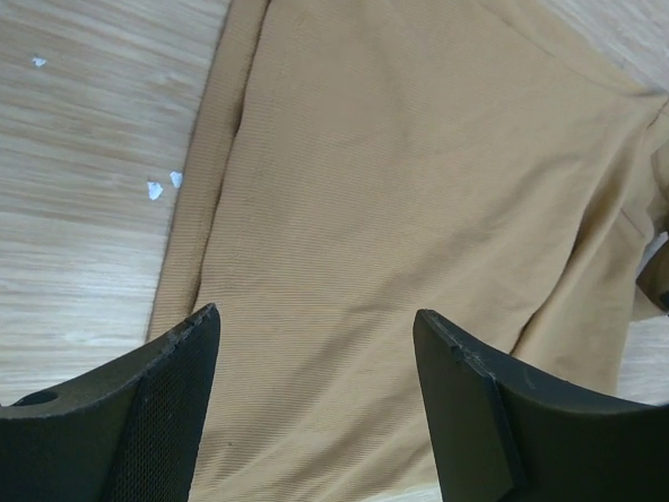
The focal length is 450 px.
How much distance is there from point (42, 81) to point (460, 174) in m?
0.216

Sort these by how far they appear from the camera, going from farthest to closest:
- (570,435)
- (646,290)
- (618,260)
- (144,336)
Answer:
1. (646,290)
2. (618,260)
3. (144,336)
4. (570,435)

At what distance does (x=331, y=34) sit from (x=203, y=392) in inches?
6.48

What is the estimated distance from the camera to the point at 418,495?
1.248 ft

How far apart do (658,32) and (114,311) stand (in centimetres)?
40.0

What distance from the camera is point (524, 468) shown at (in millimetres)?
69

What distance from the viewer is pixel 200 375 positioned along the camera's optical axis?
0.398ft

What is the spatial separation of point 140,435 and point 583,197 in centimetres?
36.0

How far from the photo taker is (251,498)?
28.1cm

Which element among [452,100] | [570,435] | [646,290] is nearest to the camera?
[570,435]

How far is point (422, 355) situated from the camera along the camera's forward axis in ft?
0.446

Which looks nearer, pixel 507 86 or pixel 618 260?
pixel 507 86

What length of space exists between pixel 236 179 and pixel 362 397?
17.5 cm

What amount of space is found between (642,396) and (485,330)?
1.234 ft

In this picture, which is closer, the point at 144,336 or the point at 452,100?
the point at 144,336

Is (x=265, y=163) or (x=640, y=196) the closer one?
(x=265, y=163)

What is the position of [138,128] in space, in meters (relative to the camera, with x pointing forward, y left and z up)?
(0.178, 0.079, 0.049)

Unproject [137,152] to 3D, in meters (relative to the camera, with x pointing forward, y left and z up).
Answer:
(0.181, 0.081, 0.040)

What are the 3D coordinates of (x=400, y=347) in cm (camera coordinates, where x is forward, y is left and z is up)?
(30.1, -4.5, -6.6)

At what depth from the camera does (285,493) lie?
0.295m

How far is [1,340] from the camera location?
17.9 cm

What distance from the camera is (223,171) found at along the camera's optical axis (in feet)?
0.661

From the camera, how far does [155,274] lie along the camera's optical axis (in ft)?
0.661
